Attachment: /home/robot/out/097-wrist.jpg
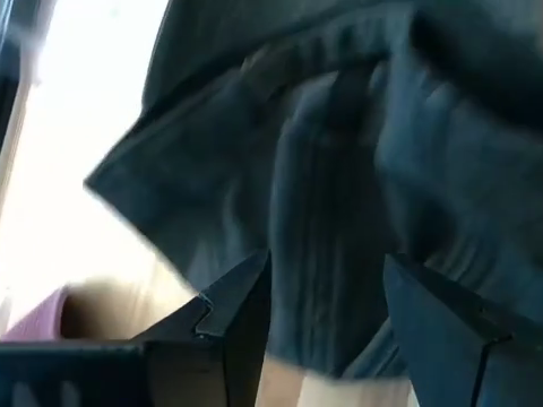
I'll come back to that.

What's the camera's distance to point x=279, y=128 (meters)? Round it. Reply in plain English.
The z-distance from the camera to point x=279, y=128 is 0.17 metres.
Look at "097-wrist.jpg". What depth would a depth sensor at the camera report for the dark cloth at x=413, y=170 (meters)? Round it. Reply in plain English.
Looking through the camera, the dark cloth at x=413, y=170 is about 0.13 metres away.
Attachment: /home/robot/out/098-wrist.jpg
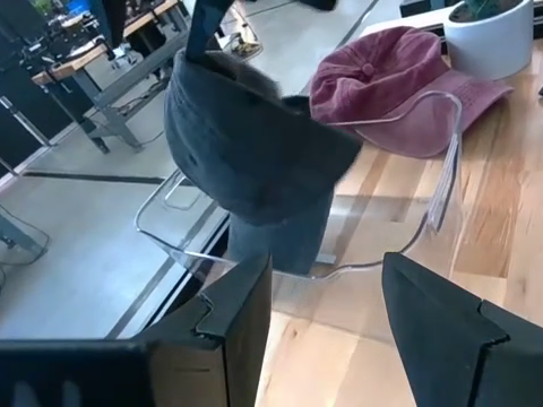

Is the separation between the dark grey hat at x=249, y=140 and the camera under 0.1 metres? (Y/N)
N.
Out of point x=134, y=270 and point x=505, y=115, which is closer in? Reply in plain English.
Between point x=134, y=270 and point x=505, y=115, the one that comes first in depth is point x=505, y=115.
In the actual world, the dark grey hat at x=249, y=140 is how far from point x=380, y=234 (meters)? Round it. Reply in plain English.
The 3D distance between the dark grey hat at x=249, y=140 and point x=380, y=234 comes to 0.17 metres.
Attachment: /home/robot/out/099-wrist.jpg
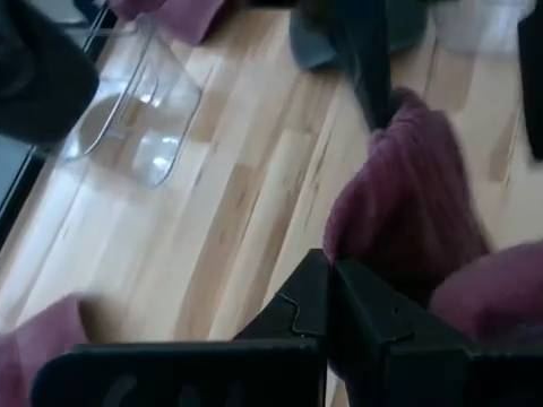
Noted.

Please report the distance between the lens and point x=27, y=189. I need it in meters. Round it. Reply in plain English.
In camera coordinates, point x=27, y=189 has a depth of 0.55 metres.
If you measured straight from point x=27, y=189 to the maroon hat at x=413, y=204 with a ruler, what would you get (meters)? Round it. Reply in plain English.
Taking depth into account, point x=27, y=189 and the maroon hat at x=413, y=204 are 0.59 metres apart.
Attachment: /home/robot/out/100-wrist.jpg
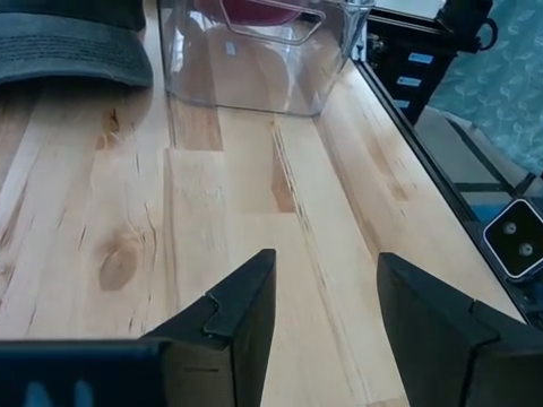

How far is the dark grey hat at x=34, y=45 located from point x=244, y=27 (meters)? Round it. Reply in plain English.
The distance of the dark grey hat at x=34, y=45 from point x=244, y=27 is about 0.14 metres.
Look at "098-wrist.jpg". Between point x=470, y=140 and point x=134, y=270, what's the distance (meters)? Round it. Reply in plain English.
A straight line from point x=470, y=140 to point x=134, y=270 would be 1.89 metres long.
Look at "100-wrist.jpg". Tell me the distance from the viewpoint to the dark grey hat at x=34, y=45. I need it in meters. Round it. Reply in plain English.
The dark grey hat at x=34, y=45 sits 0.26 metres from the camera.
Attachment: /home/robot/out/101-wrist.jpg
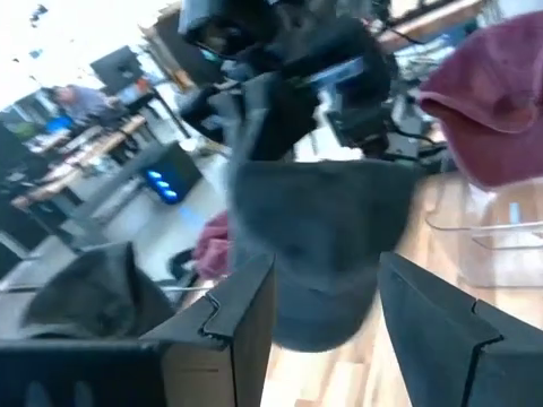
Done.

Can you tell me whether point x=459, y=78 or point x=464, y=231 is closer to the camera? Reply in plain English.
Checking point x=459, y=78 against point x=464, y=231, the one with less depth is point x=464, y=231.
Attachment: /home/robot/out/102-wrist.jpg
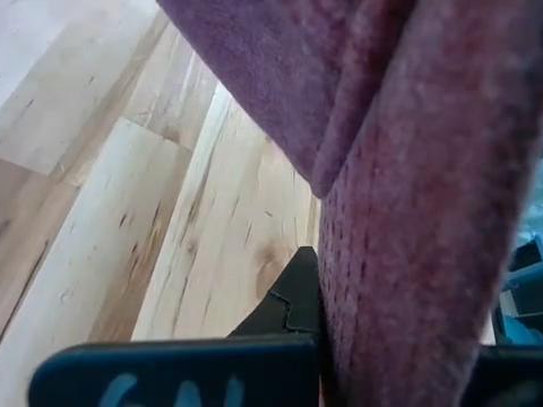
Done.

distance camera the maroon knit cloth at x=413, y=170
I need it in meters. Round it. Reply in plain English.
The image puts the maroon knit cloth at x=413, y=170 at a depth of 0.05 metres.
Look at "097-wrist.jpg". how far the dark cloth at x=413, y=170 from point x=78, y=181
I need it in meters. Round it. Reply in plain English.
The straight-line distance between the dark cloth at x=413, y=170 and point x=78, y=181 is 0.25 metres.
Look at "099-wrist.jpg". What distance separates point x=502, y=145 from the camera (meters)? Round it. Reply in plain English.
Looking through the camera, point x=502, y=145 is about 0.30 metres away.
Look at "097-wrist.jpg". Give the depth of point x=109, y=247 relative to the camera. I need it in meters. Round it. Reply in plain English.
Looking through the camera, point x=109, y=247 is about 0.25 metres away.
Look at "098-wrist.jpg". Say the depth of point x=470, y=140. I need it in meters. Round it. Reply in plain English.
Looking through the camera, point x=470, y=140 is about 0.37 metres away.
